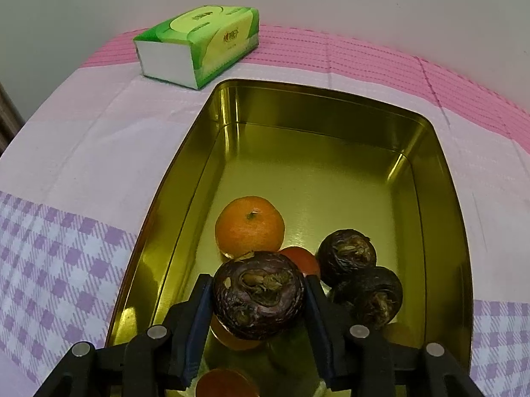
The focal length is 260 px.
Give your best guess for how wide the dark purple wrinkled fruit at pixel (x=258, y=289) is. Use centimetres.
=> 3.7 centimetres
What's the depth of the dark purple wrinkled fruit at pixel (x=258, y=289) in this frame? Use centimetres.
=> 9.9 centimetres
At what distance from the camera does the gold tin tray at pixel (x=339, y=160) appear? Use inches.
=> 8.1 inches
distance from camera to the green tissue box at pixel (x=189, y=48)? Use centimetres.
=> 21.9 centimetres
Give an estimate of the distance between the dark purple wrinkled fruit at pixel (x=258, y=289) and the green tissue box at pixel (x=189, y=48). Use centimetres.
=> 23.8 centimetres
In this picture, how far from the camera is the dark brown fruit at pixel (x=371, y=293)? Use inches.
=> 4.7 inches
